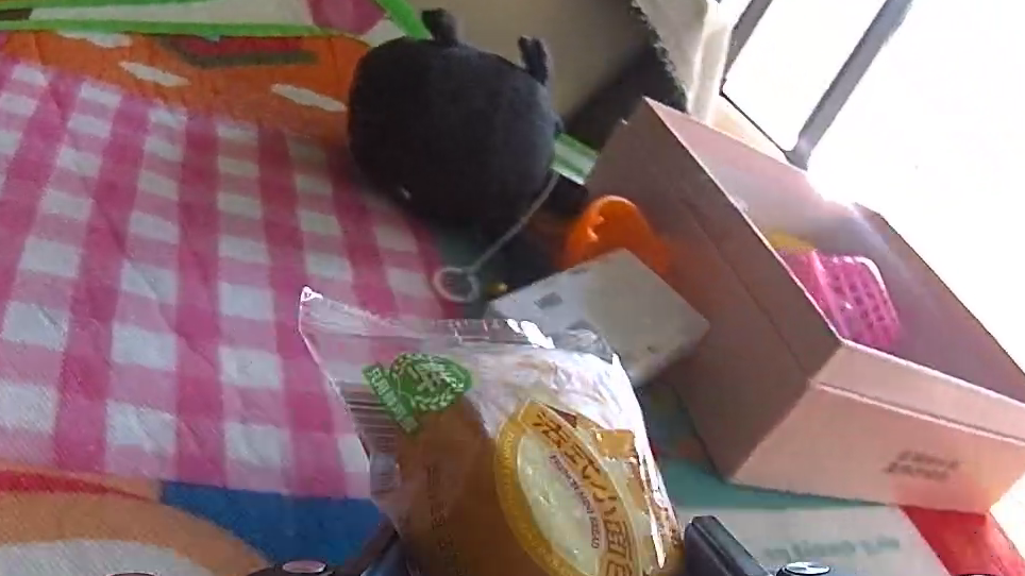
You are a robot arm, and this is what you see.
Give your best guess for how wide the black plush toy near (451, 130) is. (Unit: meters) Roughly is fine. 0.09 meters
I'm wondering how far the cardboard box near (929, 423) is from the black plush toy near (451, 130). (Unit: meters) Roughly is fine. 0.22 meters
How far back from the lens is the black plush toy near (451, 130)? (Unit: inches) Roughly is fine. 12 inches
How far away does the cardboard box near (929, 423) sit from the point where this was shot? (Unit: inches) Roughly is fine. 11 inches
